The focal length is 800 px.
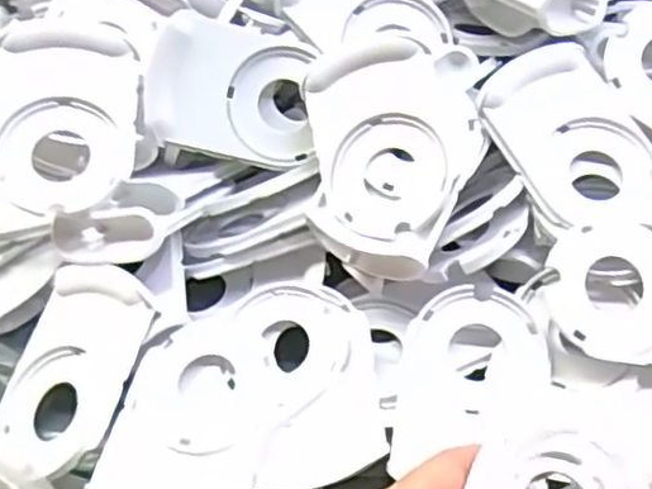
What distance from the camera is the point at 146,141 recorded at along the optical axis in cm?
35.0

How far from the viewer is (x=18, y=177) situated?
1.105 ft

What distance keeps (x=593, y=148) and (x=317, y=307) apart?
0.442 ft

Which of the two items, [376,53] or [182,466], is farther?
[376,53]

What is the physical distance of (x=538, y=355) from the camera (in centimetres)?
31.3

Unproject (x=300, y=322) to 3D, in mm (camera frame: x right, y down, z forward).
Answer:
(-10, 32, 333)

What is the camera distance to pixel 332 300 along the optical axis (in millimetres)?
333

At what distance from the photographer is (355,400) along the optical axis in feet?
1.030

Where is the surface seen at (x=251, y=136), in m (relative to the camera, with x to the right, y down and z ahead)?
(-0.033, -0.048, 0.358)

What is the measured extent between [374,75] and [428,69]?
2.3 centimetres

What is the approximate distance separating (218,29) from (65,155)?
0.085 meters

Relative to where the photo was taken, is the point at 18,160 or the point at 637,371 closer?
the point at 637,371

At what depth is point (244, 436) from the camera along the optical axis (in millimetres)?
305

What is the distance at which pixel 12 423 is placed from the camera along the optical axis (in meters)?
0.331

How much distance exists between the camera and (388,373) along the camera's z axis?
31.9cm

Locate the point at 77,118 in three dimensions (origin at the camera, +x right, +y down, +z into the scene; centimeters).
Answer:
(-10.5, -5.4, 34.8)

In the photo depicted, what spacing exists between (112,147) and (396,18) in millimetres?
144

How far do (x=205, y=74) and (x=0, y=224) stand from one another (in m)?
0.124

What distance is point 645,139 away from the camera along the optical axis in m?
0.331

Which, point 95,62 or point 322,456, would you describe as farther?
point 95,62

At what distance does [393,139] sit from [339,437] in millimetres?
122
